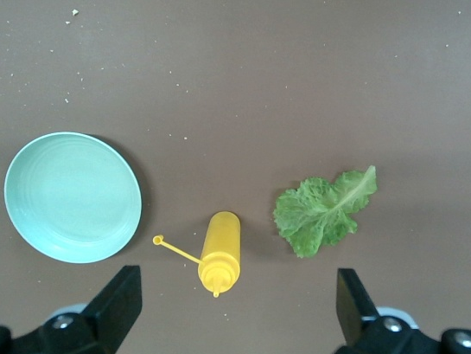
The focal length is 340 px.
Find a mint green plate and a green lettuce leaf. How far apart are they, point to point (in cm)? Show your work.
Mint green plate: pixel (73, 193), depth ≈ 50.2 cm
Green lettuce leaf: pixel (312, 213), depth ≈ 49.3 cm
Offset in the image plane ≈ 36.1 cm
Depth offset = 50.2 − 49.3 = 0.9 cm
Distance = √(offset in the image plane² + depth offset²) = √(36.1² + 0.9²) = 36.1 cm
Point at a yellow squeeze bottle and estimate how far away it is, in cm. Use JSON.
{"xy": [219, 262], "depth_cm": 36.8}
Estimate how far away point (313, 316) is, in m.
0.55
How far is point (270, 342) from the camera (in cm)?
55.4
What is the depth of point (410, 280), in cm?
53.3
